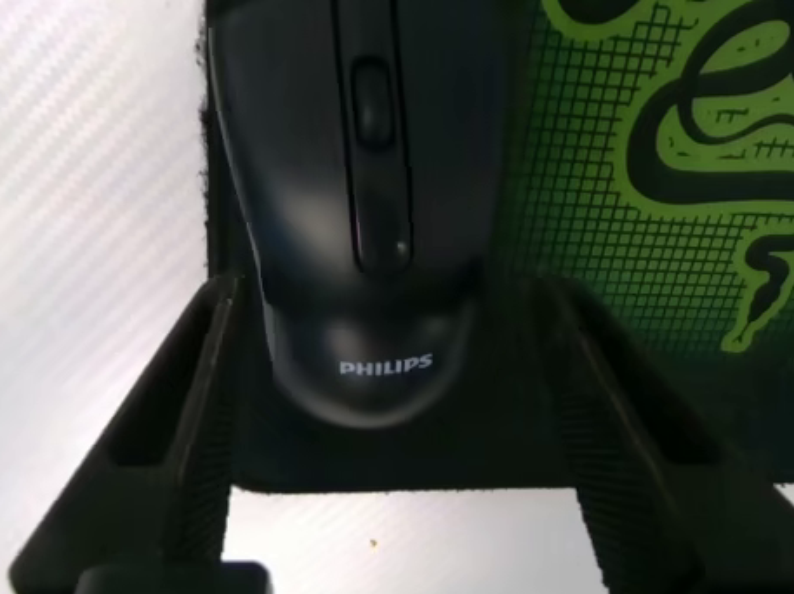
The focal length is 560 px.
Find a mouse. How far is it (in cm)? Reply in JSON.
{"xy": [358, 84], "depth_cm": 9.2}
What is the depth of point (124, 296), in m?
0.146
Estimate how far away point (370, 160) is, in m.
0.097
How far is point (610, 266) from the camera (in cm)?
15.8
